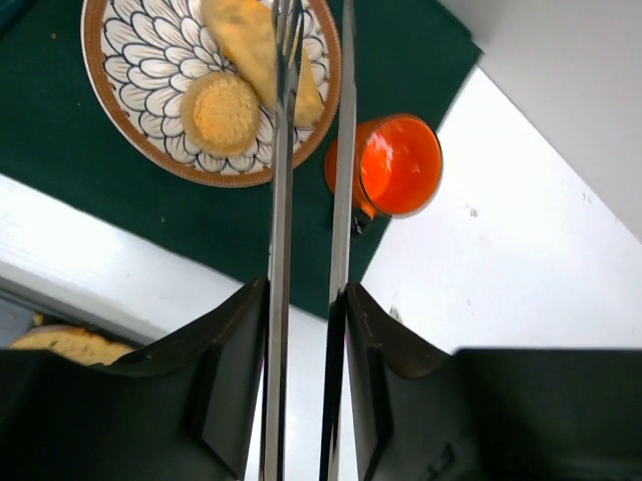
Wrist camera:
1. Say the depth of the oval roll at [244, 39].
~30.8 centimeters
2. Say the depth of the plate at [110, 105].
~29.0 centimeters
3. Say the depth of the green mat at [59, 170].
~31.3 centimeters
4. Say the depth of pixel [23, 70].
~29.4 centimeters
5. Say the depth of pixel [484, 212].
~50.7 centimeters
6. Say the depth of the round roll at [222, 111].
~30.9 centimeters
